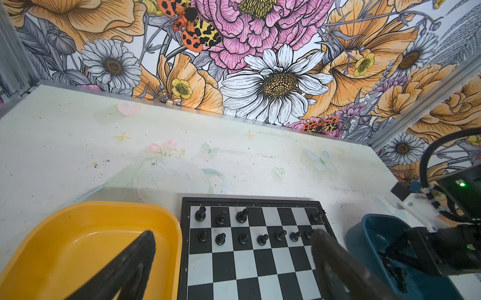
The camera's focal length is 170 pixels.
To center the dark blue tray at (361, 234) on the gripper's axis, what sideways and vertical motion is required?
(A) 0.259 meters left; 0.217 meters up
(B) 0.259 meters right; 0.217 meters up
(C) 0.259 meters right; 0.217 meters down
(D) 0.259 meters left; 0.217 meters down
C
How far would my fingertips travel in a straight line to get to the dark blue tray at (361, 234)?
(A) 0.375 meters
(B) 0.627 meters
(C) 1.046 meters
A
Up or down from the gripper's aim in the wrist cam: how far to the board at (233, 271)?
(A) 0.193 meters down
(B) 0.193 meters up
A
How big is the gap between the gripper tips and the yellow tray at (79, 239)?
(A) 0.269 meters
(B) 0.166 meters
A
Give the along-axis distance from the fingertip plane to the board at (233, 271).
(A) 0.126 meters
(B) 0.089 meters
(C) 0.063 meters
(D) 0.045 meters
B
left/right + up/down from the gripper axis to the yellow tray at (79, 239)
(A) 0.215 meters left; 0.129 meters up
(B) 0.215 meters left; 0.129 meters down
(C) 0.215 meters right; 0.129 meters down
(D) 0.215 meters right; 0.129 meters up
B
